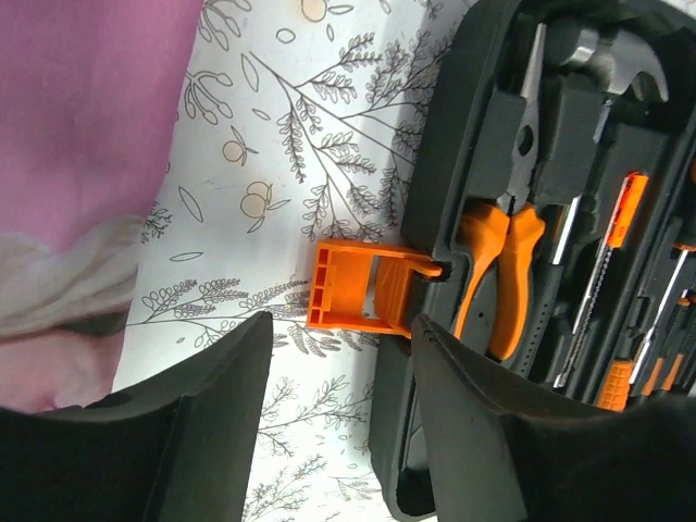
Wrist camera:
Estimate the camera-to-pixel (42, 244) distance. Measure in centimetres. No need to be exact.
10
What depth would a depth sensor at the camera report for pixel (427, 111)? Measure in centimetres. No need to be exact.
17
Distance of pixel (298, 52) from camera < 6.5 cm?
No.
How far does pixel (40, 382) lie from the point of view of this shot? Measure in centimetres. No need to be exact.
11
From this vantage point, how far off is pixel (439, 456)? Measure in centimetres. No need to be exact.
10
